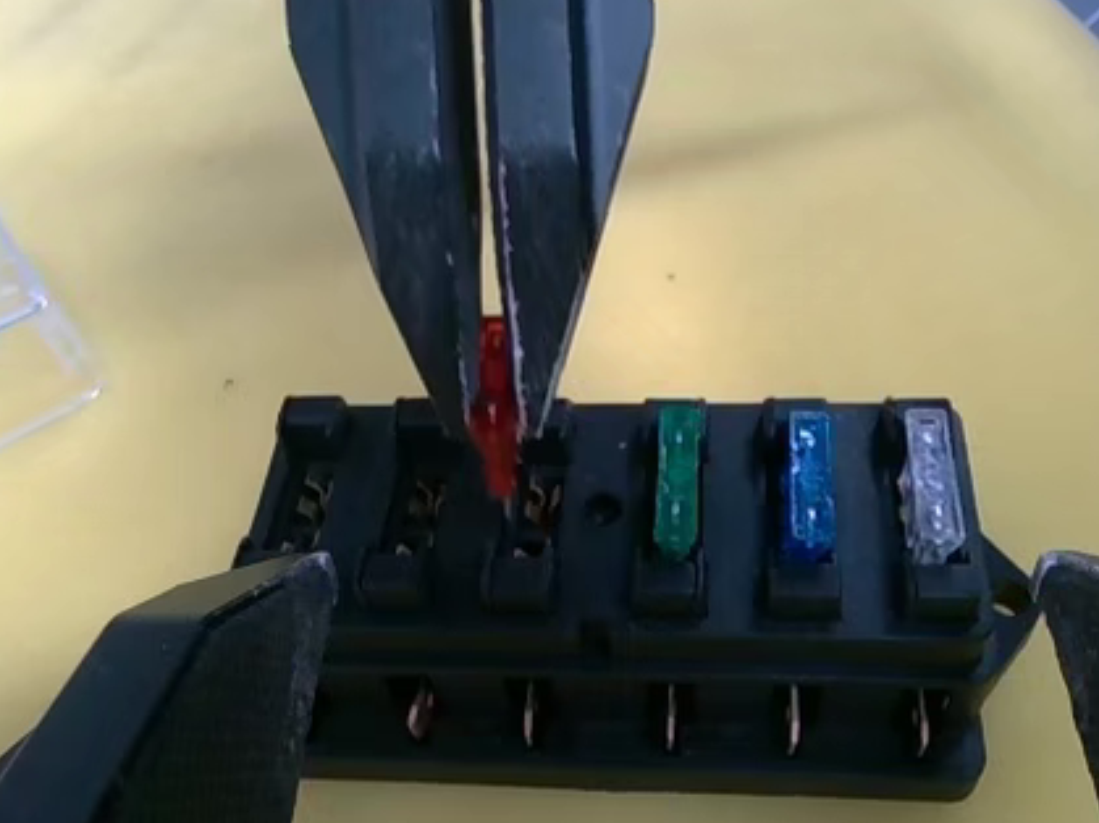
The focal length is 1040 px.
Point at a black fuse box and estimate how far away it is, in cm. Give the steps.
Location: (523, 648)
Endpoints: (635, 786), (636, 403)
Span in the image = sqrt((636 - 635)^2 + (786 - 403)^2) = 383 px
True span: about 4.7 cm
Distance from the camera = focal length * true span / span in the image = 1040 * 4.7 / 383 = 12.8 cm
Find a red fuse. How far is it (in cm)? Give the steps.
Location: (494, 425)
Endpoints: (494, 318), (494, 496)
Span in the image = 496 - 318 = 178 px
True span: about 1.9 cm
Distance from the camera = focal length * true span / span in the image = 1040 * 1.9 / 178 = 11.1 cm
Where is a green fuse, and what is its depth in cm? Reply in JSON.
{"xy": [680, 425], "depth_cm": 12.3}
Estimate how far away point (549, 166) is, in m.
0.095
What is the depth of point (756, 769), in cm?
12.4
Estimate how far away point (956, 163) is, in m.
0.200
